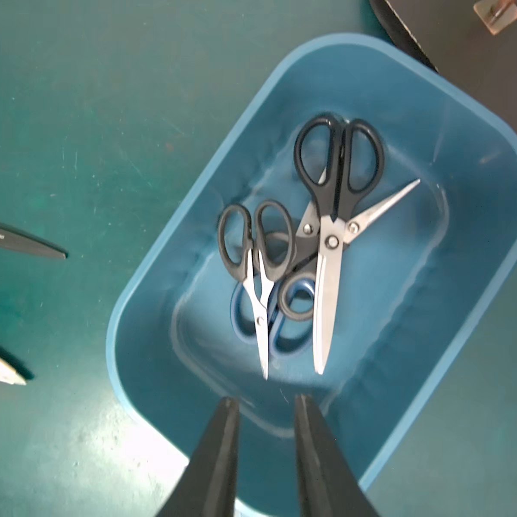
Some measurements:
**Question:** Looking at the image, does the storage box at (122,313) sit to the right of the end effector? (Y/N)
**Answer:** N

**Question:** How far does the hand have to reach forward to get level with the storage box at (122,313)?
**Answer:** 73 mm

